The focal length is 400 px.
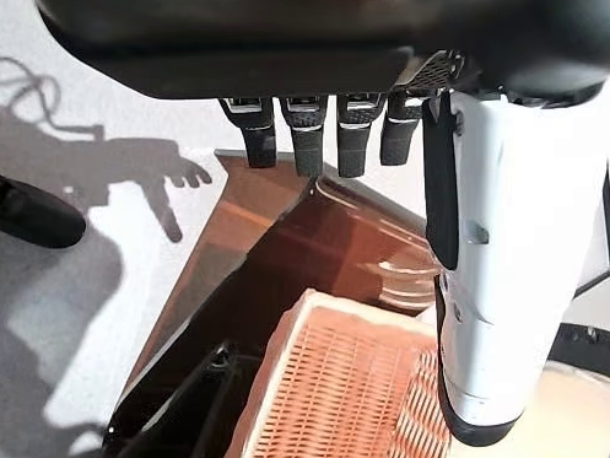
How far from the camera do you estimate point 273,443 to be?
0.340 meters

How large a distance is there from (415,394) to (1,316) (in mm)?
507

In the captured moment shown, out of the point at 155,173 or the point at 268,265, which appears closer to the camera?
the point at 268,265

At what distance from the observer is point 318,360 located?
14.05 inches

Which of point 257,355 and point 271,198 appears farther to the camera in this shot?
point 271,198

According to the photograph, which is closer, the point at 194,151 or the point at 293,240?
the point at 293,240

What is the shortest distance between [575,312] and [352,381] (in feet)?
3.790

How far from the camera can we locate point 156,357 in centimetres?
50.7

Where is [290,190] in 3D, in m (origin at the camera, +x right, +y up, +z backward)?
(-0.027, 0.070, -0.729)

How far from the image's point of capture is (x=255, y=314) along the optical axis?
46.3 cm

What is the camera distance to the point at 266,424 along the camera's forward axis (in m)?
0.330

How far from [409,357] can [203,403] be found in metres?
0.205

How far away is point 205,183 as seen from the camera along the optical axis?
648 millimetres

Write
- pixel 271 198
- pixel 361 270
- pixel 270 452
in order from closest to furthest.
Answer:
pixel 270 452 → pixel 361 270 → pixel 271 198

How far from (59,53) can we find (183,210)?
267mm

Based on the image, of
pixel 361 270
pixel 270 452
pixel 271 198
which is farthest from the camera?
pixel 271 198

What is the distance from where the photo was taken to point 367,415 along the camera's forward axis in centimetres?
39.3

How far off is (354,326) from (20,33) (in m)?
0.556

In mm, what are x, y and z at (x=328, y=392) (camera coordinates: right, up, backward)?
(21, -145, -364)

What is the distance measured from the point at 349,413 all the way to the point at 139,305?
1.206ft

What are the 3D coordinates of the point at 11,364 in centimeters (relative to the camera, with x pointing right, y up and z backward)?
(-36.9, -16.9, -53.6)

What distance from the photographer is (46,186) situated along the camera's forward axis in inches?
21.18

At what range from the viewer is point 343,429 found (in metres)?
0.379
